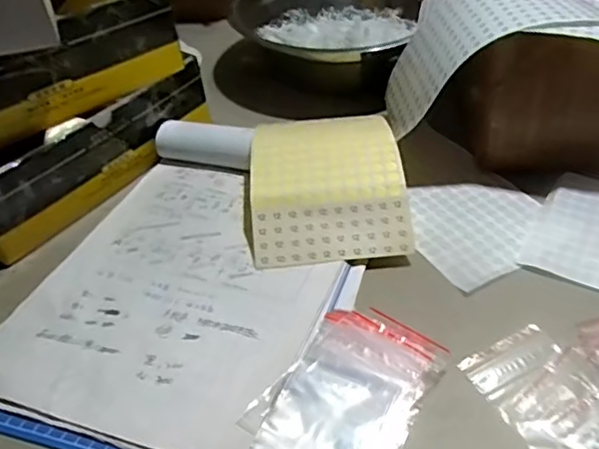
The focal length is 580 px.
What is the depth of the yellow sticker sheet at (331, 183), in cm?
48.8
